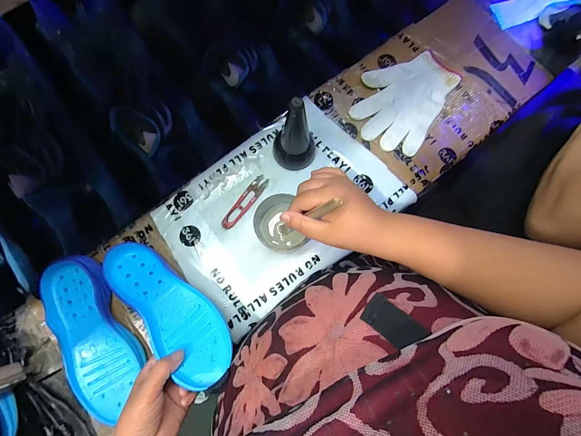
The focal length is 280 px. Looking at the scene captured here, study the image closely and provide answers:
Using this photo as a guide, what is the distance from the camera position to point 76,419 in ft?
1.279

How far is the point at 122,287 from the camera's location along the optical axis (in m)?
0.387

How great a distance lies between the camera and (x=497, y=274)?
270mm

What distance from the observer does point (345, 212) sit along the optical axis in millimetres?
305

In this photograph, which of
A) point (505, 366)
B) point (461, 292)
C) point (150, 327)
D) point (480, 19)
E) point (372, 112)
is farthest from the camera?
point (480, 19)

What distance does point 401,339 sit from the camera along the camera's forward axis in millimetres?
246

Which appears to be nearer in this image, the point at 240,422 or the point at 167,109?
the point at 240,422

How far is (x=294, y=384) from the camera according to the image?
24.6 centimetres

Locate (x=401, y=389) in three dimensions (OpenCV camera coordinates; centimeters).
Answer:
(7.0, 10.9, 17.8)

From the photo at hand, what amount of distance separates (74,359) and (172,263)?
178mm

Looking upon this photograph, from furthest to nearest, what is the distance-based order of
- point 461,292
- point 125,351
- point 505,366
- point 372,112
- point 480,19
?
point 480,19 → point 372,112 → point 125,351 → point 461,292 → point 505,366

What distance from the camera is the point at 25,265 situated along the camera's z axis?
19.05 inches

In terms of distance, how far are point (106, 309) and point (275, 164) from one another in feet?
1.094

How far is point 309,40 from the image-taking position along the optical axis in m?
0.568

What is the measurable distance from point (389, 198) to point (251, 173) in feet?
0.754

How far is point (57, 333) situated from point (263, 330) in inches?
11.88

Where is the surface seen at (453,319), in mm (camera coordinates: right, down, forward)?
(153, 95, 263)

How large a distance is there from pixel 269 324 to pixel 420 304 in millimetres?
161

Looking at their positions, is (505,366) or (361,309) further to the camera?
(361,309)

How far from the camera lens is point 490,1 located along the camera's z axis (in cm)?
55.4

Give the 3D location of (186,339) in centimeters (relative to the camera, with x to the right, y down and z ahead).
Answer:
(-13.4, 15.6, 36.3)

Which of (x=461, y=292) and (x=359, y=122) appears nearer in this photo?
(x=461, y=292)

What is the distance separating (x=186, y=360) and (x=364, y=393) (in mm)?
243
